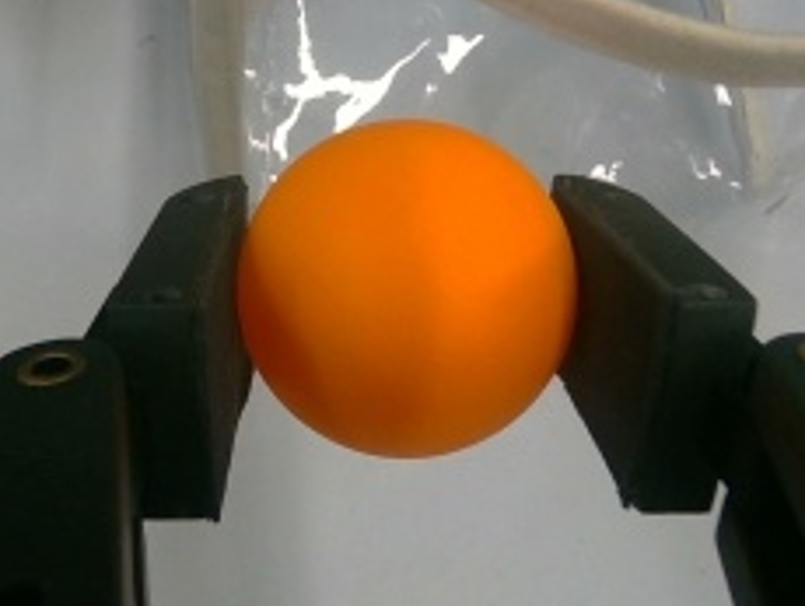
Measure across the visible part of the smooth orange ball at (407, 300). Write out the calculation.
Actual size ≈ 4.3 cm
Edge pixels: (407, 120), (407, 457)
Apparent size = 457 - 120 = 337 px
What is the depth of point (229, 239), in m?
0.094
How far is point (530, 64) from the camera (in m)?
0.343
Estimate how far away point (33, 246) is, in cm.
31.6
